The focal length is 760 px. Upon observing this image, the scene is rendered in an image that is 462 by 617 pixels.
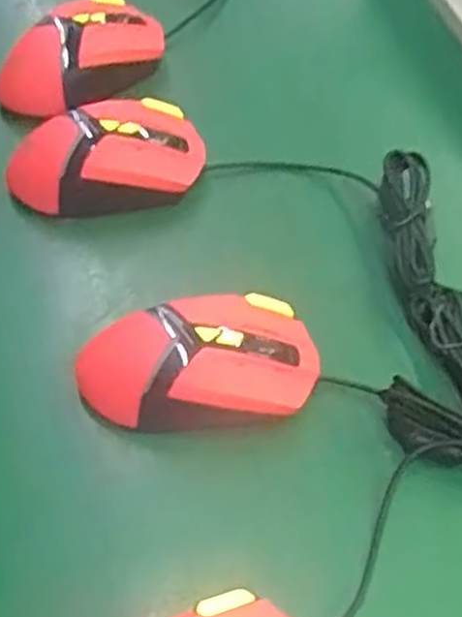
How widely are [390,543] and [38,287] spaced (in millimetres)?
255

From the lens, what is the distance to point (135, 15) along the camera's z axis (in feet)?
1.911

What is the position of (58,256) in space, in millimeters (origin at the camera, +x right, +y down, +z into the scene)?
(-108, -32, 477)

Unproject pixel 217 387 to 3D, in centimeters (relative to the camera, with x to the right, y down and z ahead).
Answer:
(-0.7, 3.9, 36.9)

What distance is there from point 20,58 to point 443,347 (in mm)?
351

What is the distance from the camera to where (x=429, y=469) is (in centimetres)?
36.7

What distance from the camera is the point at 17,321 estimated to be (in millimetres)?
445

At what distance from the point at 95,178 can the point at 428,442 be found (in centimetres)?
24.9

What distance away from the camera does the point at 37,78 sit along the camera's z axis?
1.793 ft

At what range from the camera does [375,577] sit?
33.3 cm

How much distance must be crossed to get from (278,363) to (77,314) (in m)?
0.127

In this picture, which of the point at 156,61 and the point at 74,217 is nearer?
the point at 74,217

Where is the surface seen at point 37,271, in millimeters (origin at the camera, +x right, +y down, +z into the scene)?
(-121, -22, 472)

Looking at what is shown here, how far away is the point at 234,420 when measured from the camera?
0.382 meters

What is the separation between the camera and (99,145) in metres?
0.474

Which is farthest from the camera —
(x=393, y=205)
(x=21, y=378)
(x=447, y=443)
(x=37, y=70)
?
(x=37, y=70)

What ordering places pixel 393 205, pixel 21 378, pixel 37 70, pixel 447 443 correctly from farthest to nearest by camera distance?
pixel 37 70, pixel 393 205, pixel 21 378, pixel 447 443

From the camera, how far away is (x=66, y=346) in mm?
420

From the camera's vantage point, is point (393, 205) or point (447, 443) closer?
point (447, 443)

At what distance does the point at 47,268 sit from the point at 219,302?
0.435ft

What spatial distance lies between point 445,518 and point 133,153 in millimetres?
277

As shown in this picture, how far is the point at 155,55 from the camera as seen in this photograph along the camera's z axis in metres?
0.570

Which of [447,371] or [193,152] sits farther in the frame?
[193,152]
